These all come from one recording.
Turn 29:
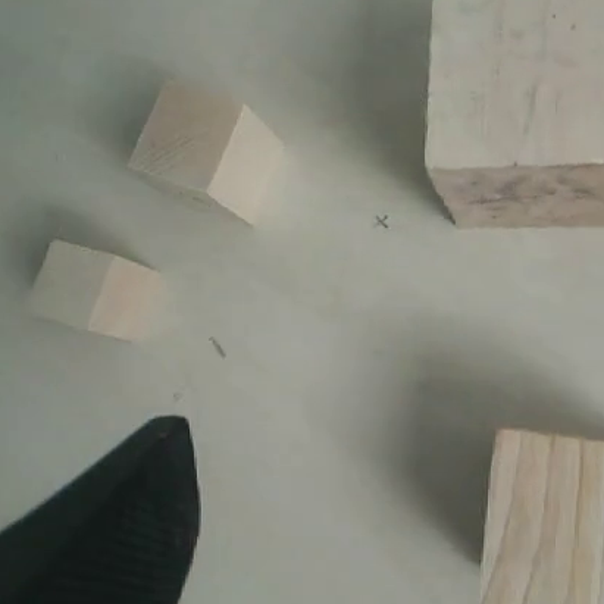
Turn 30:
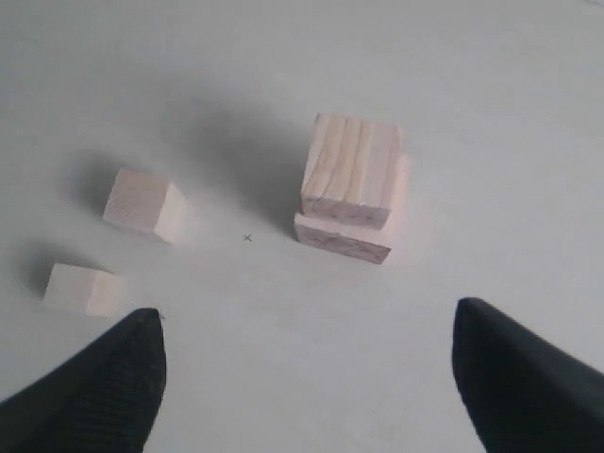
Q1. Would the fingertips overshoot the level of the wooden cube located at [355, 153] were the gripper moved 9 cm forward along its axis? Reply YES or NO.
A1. NO

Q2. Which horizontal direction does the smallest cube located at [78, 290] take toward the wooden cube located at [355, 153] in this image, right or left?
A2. right

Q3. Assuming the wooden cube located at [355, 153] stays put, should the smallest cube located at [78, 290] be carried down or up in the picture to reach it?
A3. up

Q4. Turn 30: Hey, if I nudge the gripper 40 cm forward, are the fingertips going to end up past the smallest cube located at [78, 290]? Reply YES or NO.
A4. YES

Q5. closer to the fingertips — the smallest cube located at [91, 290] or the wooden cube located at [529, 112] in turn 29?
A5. wooden cube

